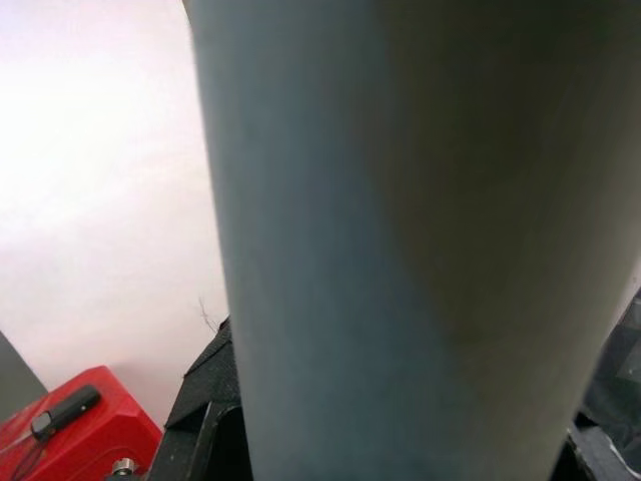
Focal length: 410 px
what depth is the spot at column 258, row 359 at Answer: approximately 60 millimetres
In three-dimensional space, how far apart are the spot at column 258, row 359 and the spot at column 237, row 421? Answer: approximately 13 millimetres
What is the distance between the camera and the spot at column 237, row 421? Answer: approximately 65 millimetres
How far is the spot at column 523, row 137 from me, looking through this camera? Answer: approximately 44 millimetres
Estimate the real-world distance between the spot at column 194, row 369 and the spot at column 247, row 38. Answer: approximately 55 millimetres
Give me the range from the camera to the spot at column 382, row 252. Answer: approximately 49 millimetres
